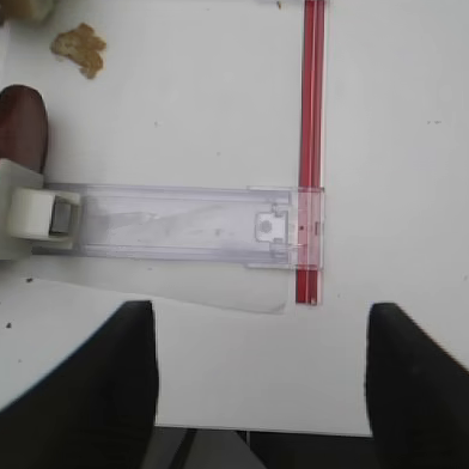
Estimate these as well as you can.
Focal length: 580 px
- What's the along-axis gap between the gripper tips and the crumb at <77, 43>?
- 7.6 inches.
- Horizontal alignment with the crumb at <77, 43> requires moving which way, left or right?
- Left.
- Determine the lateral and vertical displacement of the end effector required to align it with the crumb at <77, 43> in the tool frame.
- Left 3.5 inches, then up 1.3 inches.
